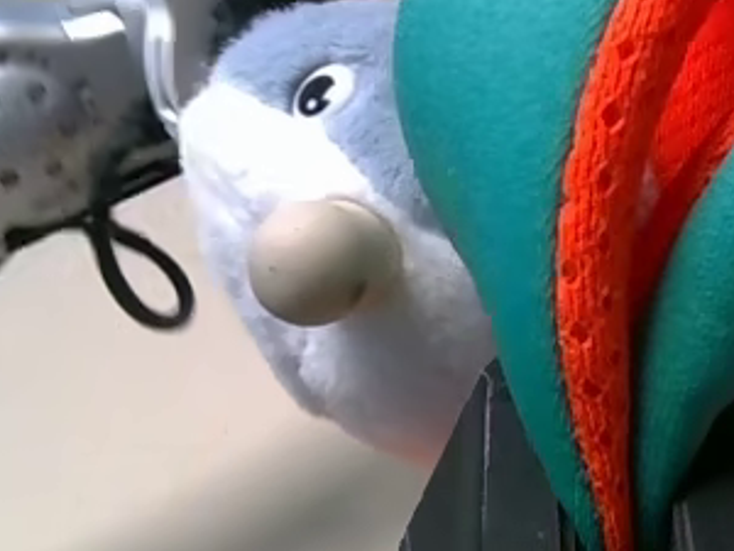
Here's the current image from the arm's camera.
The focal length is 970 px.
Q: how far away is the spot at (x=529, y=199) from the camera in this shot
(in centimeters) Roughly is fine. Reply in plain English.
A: The range from the camera to the spot at (x=529, y=199) is 8 centimeters.
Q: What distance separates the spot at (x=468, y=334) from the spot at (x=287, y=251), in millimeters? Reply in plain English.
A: Measured in 3D, the distance from the spot at (x=468, y=334) to the spot at (x=287, y=251) is 25 millimeters.
